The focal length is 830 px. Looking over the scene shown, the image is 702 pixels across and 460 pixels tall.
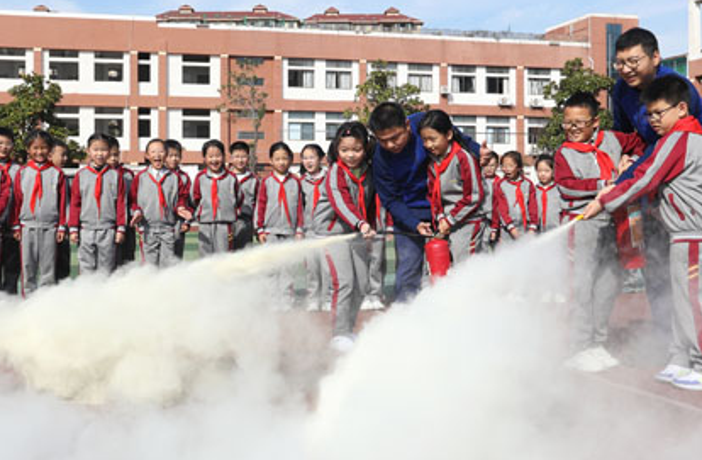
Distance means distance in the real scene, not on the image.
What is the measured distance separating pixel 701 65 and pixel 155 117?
3234cm

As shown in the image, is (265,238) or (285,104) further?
(285,104)

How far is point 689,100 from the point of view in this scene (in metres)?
6.01

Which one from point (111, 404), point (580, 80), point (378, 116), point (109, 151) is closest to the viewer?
point (111, 404)

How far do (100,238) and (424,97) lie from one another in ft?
156

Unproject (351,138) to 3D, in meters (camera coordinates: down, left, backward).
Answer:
(-0.74, 0.00, -6.69)

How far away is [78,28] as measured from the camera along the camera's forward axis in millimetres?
49317

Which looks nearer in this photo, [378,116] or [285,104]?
[378,116]

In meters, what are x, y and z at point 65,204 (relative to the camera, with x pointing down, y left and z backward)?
(-0.28, 3.22, -9.14)

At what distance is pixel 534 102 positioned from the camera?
57.7m

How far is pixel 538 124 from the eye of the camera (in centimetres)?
5819

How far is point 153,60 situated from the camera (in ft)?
167

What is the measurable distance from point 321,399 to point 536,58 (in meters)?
56.2

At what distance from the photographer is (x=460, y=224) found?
6.74m

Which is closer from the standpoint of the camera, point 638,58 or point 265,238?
point 638,58

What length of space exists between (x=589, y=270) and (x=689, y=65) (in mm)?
48242

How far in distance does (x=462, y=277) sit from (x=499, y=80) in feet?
177

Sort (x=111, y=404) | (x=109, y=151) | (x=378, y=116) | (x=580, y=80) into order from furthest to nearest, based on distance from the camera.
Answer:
(x=580, y=80), (x=109, y=151), (x=378, y=116), (x=111, y=404)

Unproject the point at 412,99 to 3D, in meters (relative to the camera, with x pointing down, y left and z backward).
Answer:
(-7.44, -3.46, -47.77)

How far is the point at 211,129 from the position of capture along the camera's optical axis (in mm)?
52238

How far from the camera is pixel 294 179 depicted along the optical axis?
1078 centimetres

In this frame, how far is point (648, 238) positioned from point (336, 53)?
48.7 m

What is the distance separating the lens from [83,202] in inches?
371
